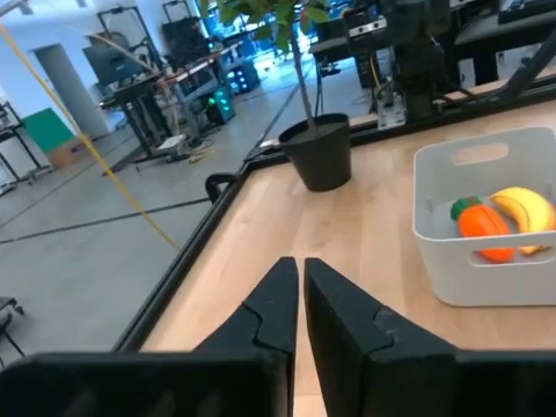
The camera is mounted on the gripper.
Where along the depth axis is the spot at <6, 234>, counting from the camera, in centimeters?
420.4 cm
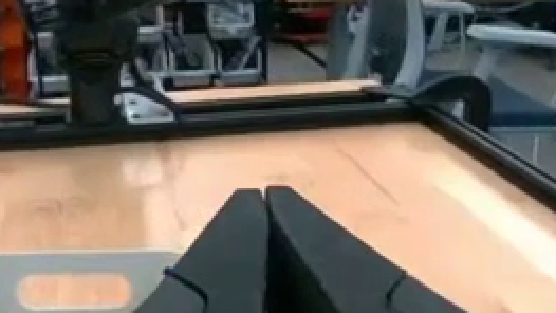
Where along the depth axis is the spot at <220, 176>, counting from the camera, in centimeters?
62.9 cm
